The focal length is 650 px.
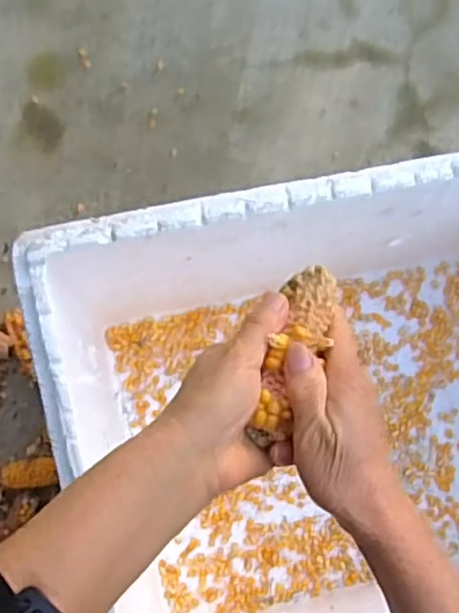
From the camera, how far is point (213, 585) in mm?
764

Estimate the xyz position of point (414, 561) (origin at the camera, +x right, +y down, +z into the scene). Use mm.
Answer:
(98, 135, 320)

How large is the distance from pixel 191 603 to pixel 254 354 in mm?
522

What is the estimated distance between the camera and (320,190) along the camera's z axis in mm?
648

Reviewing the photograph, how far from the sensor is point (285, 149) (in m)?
0.974

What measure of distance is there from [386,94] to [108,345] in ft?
1.762

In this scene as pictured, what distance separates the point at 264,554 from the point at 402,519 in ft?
1.598

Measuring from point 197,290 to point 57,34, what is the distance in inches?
17.45

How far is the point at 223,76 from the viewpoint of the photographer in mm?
1010

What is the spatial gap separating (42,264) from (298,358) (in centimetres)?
34.0

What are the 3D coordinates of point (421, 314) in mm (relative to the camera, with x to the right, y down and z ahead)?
(257, 13, 860)

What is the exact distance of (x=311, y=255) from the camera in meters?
0.780

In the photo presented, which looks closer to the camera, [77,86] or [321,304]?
[321,304]

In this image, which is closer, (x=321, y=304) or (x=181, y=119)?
(x=321, y=304)

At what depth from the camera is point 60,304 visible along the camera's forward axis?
24.98 inches

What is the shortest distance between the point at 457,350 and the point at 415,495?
0.204 metres

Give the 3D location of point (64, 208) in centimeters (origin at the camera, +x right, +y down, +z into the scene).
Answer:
(-21.1, -11.7, 95.4)

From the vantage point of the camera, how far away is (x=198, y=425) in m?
0.339

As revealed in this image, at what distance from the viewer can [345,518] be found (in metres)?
0.338

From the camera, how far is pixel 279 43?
1.029 meters
